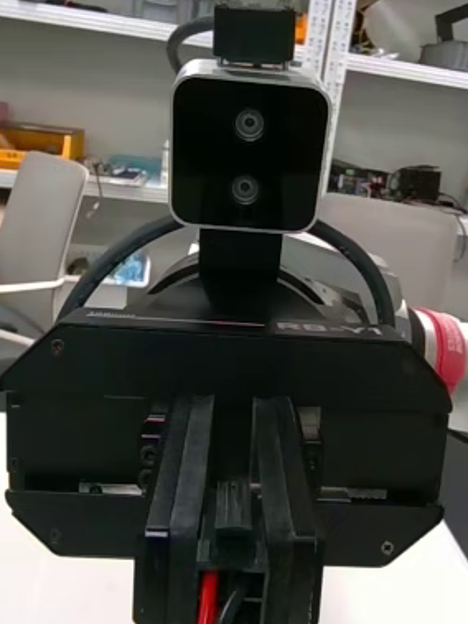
Prompt: Which has the lower depth value, point (277, 524) or point (328, 55)? Return JSON.
Response: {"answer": "point (277, 524)"}

Prompt: Give me the depth of point (266, 73). Answer in inches. Return JSON.
Response: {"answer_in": 7}

Prompt: How far off is point (307, 619) from whoever took this picture (inches)? Return JSON.
Response: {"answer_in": 4}

Prompt: I wonder if point (430, 144) is further away from the camera than point (147, 361). Return JSON.
Response: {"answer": true}

Prompt: Give me the depth of point (200, 402). Answer in inches. Return JSON.
Response: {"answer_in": 6}

Prompt: how far apart point (266, 73) and point (328, 55)
Answer in inches. Return JSON.
Response: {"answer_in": 91}

